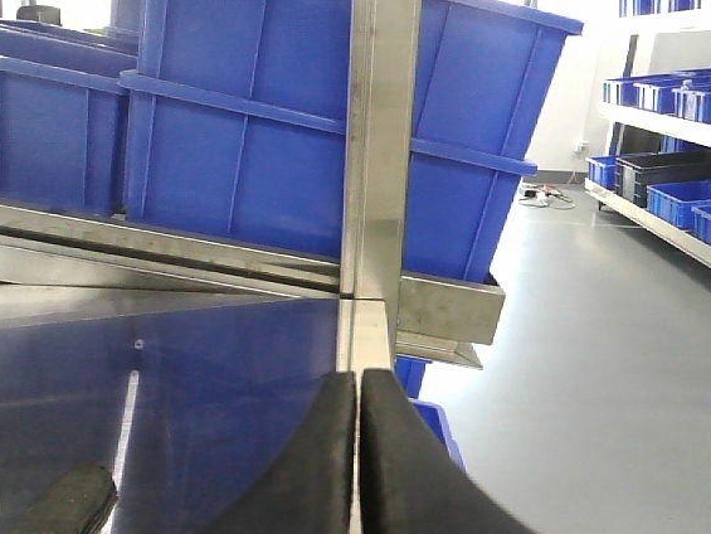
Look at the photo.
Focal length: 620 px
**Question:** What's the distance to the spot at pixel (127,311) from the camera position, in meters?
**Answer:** 0.606 m

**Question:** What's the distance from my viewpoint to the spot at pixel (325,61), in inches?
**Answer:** 26.9 in

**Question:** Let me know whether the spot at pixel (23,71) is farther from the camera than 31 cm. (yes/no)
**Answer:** yes

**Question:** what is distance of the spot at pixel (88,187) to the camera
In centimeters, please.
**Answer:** 76.6 cm

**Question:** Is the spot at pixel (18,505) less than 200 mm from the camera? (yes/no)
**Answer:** no

